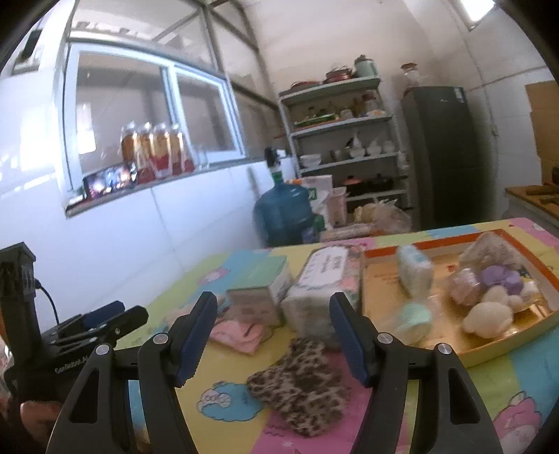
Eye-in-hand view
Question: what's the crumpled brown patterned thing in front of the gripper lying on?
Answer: the colorful mat

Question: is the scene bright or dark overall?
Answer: bright

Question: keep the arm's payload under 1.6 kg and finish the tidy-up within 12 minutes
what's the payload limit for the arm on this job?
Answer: under 1.6 kg

Question: farther from camera: the spot at pixel (302, 225) than the spot at pixel (387, 92)? Answer yes or no.
Answer: No

Question: Please determine whether the leopard-print cloth at (300, 381) is closer to the camera than the small pack at (416, 268). Answer yes or no.
Answer: Yes

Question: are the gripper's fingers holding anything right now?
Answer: no, they're empty

